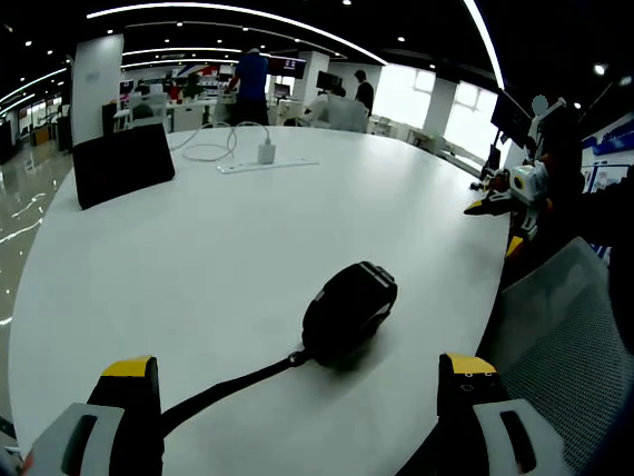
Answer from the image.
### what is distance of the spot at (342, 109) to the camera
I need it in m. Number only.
1.585

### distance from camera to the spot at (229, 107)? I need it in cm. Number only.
277.8

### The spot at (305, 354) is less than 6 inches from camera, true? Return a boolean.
False

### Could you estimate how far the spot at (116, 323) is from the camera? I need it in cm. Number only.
16.5

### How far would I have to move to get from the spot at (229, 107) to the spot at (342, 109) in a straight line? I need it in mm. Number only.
2026

